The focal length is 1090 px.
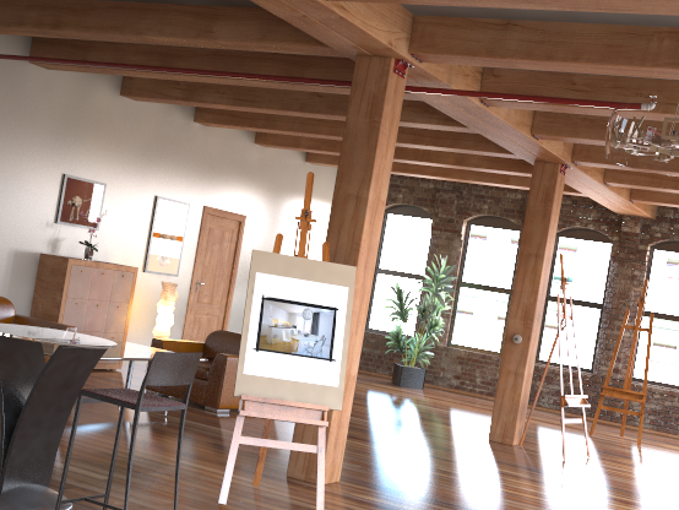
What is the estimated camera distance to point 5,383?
19.0 feet

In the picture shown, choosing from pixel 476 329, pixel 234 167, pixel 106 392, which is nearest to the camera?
pixel 106 392

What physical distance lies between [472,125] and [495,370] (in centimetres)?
739

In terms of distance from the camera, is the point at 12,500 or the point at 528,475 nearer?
the point at 12,500

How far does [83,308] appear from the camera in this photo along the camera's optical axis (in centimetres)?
1192

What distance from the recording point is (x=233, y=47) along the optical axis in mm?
8589

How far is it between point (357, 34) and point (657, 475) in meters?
6.26

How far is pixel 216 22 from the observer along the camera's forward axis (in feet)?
27.7

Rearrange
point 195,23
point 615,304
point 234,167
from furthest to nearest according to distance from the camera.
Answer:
point 615,304 → point 234,167 → point 195,23

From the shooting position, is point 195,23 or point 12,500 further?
point 195,23

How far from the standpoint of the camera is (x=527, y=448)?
11.6 meters

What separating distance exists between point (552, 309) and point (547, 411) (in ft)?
5.13

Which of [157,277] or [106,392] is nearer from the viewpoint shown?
[106,392]

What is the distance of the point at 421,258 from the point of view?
17716 millimetres

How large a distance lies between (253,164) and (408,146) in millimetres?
3238

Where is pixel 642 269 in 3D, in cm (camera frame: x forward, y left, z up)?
(1594, -450, -21)

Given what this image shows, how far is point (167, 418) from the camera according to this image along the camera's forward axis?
9.61m

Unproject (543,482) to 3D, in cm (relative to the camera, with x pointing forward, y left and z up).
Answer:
(942, -179, -199)

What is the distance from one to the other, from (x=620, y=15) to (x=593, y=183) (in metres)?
6.20

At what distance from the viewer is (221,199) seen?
1465cm

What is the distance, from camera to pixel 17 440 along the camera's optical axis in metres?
5.73

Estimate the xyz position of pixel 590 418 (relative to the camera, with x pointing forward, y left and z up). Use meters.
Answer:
(16.00, -3.73, -2.44)

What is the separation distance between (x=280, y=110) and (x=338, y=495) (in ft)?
17.4
